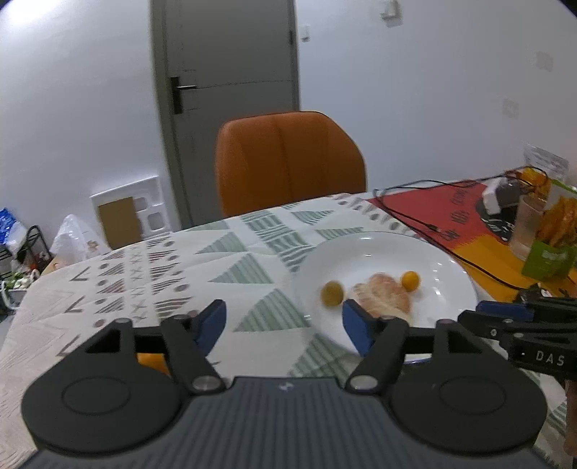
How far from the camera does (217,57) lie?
127.1cm

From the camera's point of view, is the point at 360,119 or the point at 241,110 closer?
the point at 360,119

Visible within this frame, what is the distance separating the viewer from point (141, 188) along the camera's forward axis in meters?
1.43

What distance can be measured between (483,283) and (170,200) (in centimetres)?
163.5

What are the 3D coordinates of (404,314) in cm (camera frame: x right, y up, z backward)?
(12.2, -7.6, -24.9)

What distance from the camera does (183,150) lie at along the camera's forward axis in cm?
146.0

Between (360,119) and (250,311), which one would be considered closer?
(250,311)

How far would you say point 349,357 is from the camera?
23.3cm

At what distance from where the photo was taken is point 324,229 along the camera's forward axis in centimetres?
43.3

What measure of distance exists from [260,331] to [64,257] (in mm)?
1558

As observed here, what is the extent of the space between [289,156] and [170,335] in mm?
758

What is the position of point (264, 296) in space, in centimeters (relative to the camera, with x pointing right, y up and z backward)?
(-2.5, -6.4, -30.8)

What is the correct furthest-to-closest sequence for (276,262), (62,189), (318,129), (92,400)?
1. (62,189)
2. (318,129)
3. (276,262)
4. (92,400)

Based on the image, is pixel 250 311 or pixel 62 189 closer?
pixel 250 311

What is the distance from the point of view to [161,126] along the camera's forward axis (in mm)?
1338

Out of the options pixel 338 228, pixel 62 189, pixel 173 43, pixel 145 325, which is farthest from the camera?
pixel 62 189

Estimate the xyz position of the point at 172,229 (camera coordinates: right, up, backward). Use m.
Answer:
(-0.733, 0.072, -1.635)

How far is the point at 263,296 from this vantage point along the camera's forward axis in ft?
1.02

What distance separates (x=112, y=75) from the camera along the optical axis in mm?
1055

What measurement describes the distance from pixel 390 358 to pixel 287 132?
2.571 feet

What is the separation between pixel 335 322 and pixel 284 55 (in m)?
1.71

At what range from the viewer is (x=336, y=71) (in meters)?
1.18

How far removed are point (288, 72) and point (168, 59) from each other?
2.471 feet
